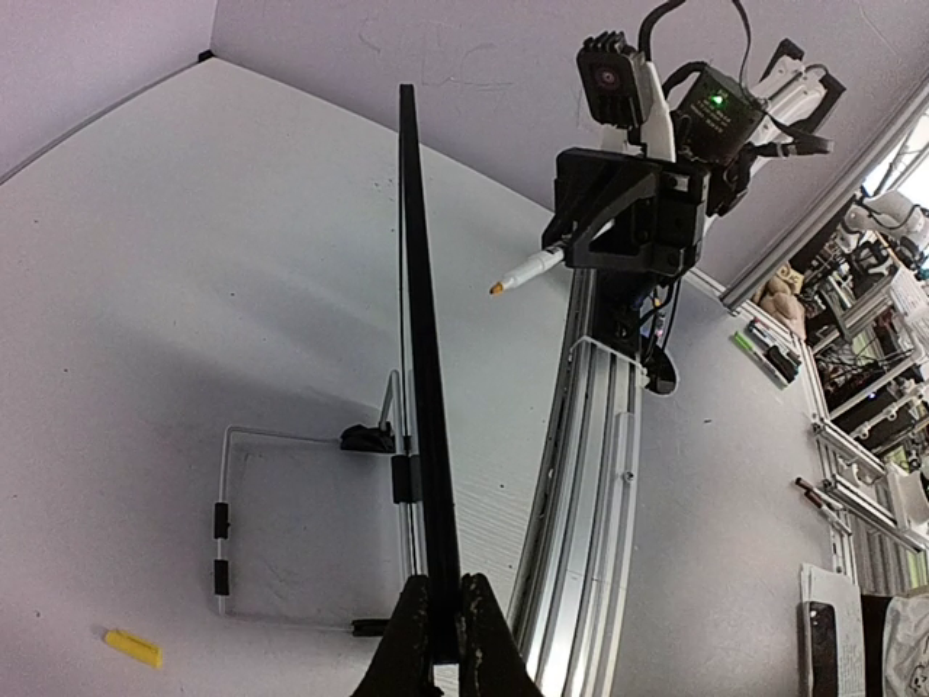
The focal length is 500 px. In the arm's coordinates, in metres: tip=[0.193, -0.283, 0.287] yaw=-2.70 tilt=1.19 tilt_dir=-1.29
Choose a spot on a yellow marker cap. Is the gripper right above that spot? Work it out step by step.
Yellow marker cap: at (121, 639)
Going straight down, the gripper lands at: (309, 654)
Gap right in the picture ≈ -0.136 m
Gap up in the picture ≈ -0.020 m (measured parallel to the ground, though from here the point appears above the landing spot)
Picture right, in the arm's axes = (cos(yaw), sin(yaw)) = (cos(-2.70), sin(-2.70)) = (-0.904, -0.427)
Picture up, in the arm's axes = (-sin(yaw), cos(yaw)) = (0.427, -0.904)
Move = gap right × picture right + gap up × picture up = -0.136 × (-0.904, -0.427) + (-0.020) × (0.427, -0.904) = (0.114, 0.076) m
Goal = tip + move = (0.193, -0.283) + (0.114, 0.076) = (0.307, -0.207) m
Length of the move = √(0.114² + 0.076²) = 0.137 m
Lined up (within 0.02 m)? 0.137 ≥ 0.02, so no
